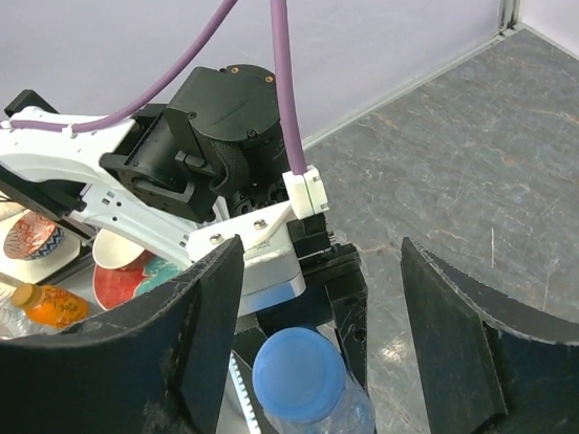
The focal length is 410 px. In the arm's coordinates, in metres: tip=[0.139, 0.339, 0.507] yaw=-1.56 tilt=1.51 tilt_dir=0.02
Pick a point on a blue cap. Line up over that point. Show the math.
Blue cap: pixel (299, 372)
Going straight down, the gripper lands at: (417, 423)
Error right in the picture ≈ -0.014 m
Error up in the picture ≈ -0.037 m (measured in the arm's xy plane; from this camera angle, the point appears above the landing spot)
Picture right, in the arm's axes = (cos(yaw), sin(yaw)) = (cos(-1.56), sin(-1.56)) = (0.011, -1.000)
Picture up, in the arm's axes = (-sin(yaw), cos(yaw)) = (1.000, 0.011)
Move = error right · picture right + error up · picture up = -0.014 · (0.011, -1.000) + (-0.037) · (1.000, 0.011) = (-0.037, 0.014) m
New position = tip + move = (0.139, 0.339) + (-0.037, 0.014) = (0.102, 0.353) m
Length of the move = √((-0.037)² + 0.014²) = 0.040 m
Lined up before moving (within 0.02 m)? 0.040 ≥ 0.02, so no
